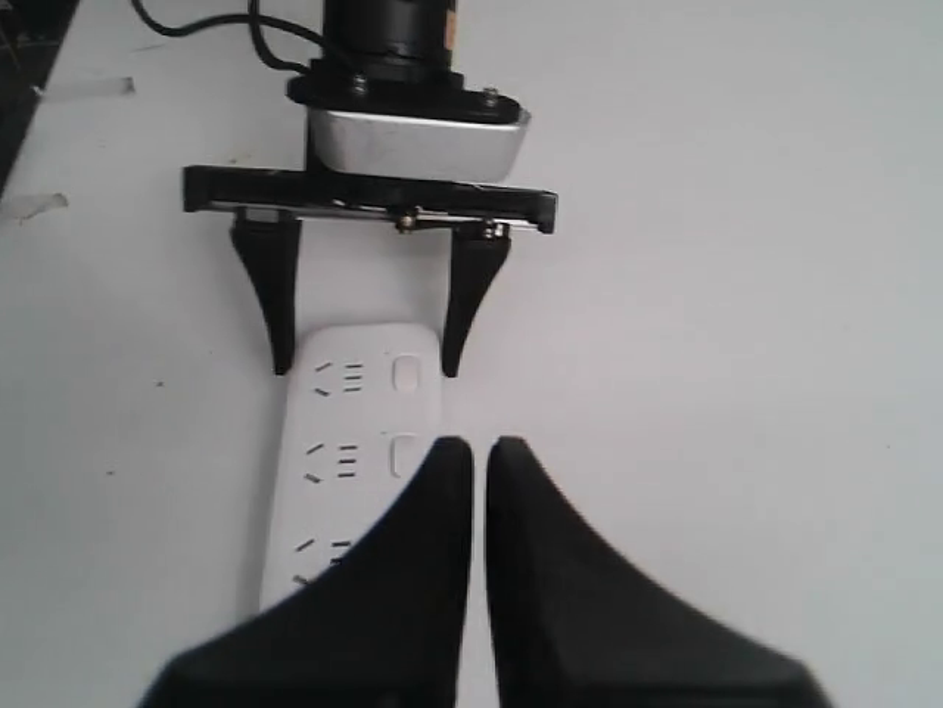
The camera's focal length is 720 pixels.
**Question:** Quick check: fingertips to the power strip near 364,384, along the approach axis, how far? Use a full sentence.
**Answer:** In the pointing direction, the distance still to close between the jaws and the power strip near 364,384 is 20.8 cm.

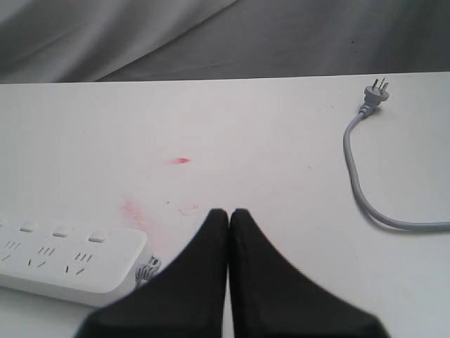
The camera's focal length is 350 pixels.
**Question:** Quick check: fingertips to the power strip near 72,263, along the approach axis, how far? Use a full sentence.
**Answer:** In the pointing direction, the distance still to close between the jaws and the power strip near 72,263 is 15.8 cm.

